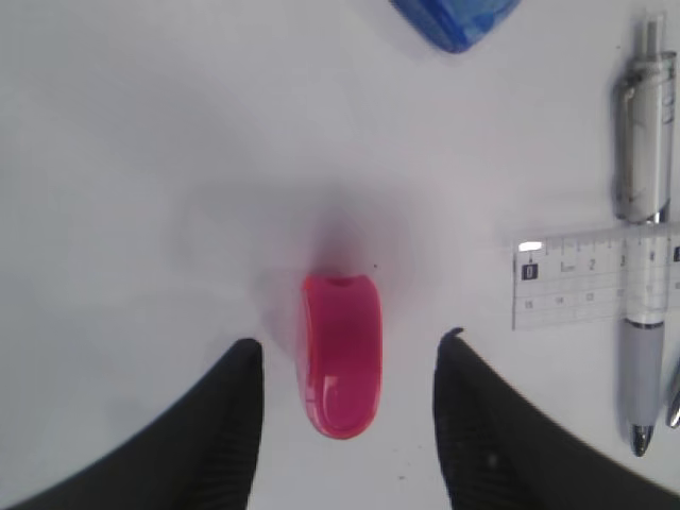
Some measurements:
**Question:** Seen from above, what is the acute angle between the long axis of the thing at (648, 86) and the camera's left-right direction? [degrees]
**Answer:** 83

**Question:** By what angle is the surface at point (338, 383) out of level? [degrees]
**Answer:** 12

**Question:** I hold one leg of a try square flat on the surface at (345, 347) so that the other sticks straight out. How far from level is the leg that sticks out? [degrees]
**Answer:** 56

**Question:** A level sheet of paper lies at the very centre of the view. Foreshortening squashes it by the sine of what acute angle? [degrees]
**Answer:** 70

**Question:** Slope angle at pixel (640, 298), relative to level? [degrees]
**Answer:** 20

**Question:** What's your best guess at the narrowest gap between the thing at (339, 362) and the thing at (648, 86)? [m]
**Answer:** 0.083

